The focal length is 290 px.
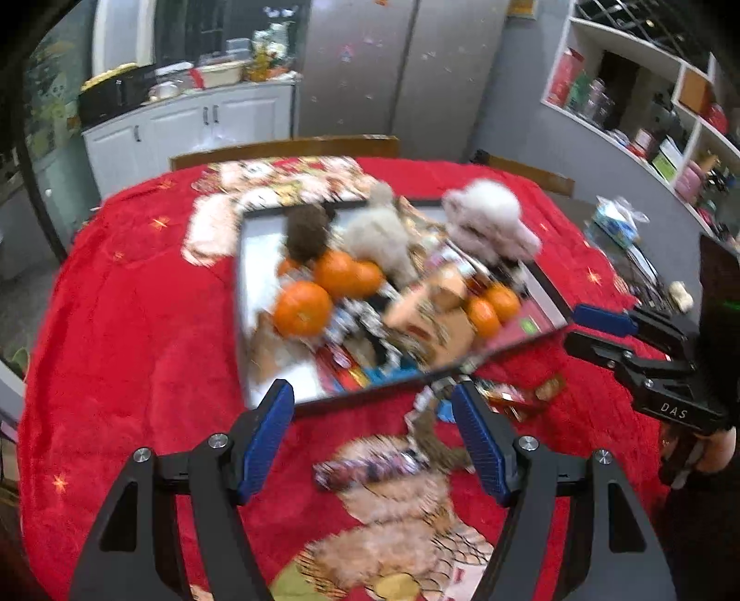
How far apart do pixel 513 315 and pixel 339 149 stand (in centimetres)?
49.9

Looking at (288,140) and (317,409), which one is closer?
(317,409)

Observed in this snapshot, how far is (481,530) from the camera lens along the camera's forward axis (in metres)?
0.148

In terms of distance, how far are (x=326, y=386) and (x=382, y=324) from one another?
0.205ft

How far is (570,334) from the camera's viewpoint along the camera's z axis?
157 millimetres

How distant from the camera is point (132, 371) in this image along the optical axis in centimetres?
17.4

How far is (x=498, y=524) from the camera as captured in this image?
15.1cm

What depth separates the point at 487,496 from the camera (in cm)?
16.5

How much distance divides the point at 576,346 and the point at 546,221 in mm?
409

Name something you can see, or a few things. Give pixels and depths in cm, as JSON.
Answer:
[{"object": "brown plush toy", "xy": [308, 229], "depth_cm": 18.4}, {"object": "wrapped candy bar", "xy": [370, 467], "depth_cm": 16.7}]

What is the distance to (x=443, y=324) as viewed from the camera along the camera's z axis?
0.683 ft

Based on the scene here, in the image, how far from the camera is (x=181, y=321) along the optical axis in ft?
0.702

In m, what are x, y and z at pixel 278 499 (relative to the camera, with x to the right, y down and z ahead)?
(-0.060, 0.123, 0.147)

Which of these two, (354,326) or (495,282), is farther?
(495,282)

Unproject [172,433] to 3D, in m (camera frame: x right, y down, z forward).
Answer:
(-0.145, 0.091, 0.155)

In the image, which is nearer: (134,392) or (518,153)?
(134,392)

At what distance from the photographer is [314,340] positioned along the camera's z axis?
19.6 cm

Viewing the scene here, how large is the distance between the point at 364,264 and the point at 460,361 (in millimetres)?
106
